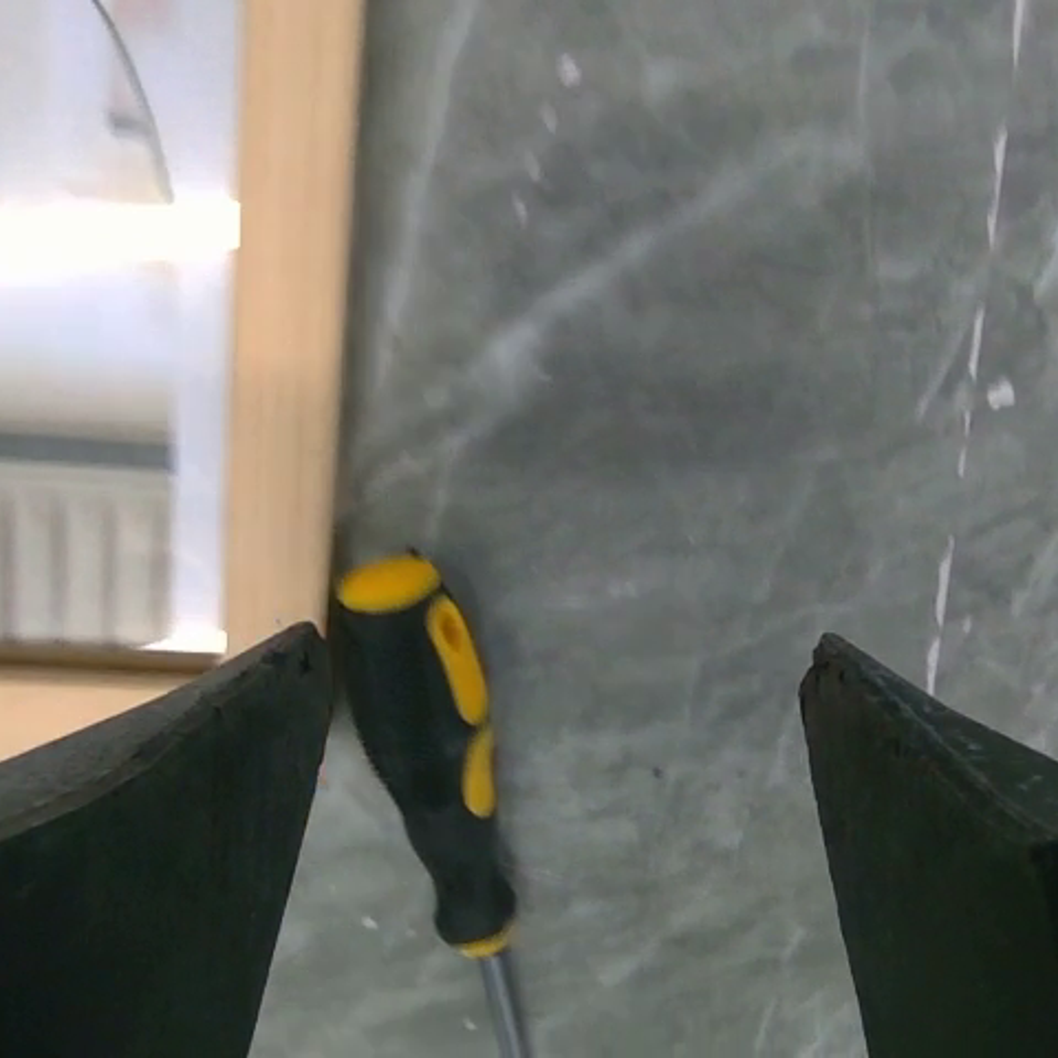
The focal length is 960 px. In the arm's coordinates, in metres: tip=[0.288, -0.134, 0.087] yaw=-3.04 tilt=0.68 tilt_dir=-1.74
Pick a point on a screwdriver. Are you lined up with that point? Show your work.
Screwdriver: pixel (411, 671)
Where the gripper would land if it went straight down: (511, 532)
Offset right in the image ≈ -0.024 m
Offset up in the image ≈ -0.023 m
Image right, in the arm's axes = (cos(yaw), sin(yaw)) = (cos(-3.04), sin(-3.04)) = (-0.995, -0.101)
Image up, in the arm's axes = (-sin(yaw), cos(yaw)) = (0.101, -0.995)
Move = offset right × image right + offset up × image up = -0.024 × (-0.995, -0.101) + (-0.023) × (0.101, -0.995) = (0.022, 0.025) m
Target = tip + move = (0.288, -0.134) + (0.022, 0.025) = (0.310, -0.109) m
Length of the move = √(0.022² + 0.025²) = 0.033 m
Lined up (within 0.02 m)? 0.033 ≥ 0.02, so no
